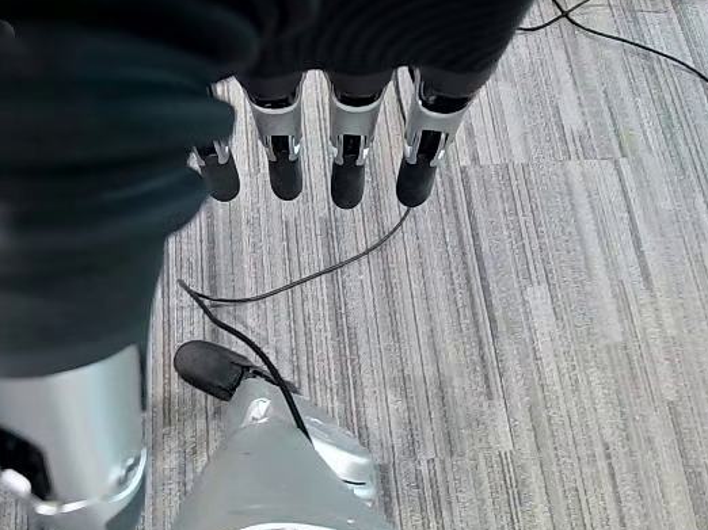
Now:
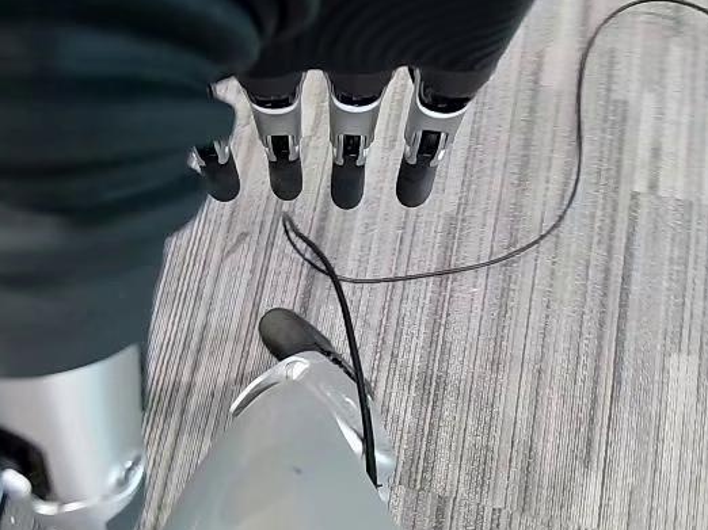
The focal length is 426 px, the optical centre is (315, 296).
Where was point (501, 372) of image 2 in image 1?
[402, 340]
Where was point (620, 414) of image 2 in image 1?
[503, 347]
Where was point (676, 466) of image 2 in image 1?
[557, 377]
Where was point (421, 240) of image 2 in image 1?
[305, 245]
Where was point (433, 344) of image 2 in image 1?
[340, 333]
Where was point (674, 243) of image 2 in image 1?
[503, 199]
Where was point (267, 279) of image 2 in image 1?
[172, 319]
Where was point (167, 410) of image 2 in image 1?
hidden
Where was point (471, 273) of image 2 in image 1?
[354, 263]
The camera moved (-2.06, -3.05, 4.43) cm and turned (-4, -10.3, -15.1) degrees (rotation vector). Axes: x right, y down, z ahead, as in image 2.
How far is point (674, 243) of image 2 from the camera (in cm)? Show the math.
Match in image 1: (503, 199)
Lens distortion: small
Without the rotation = (503, 199) rotated by (4, 10.3, 15.1) degrees = (633, 225)
Parallax in x = 633 − 674 = -41 px
Pixels from centre = 633 − 315 = 318 px
Depth = (focal length × move right − pixels from centre × move ahead) / parallax = (426 × (-2.06) − 318 × 4.43) / (-41) = (-877.56 − 1408.74) / (-41) = -2286.3 / (-41) = 55.8 cm
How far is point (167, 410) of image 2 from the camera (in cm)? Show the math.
Match in image 1: hidden, so can't triangulate
Depth ≈ 56.7 cm
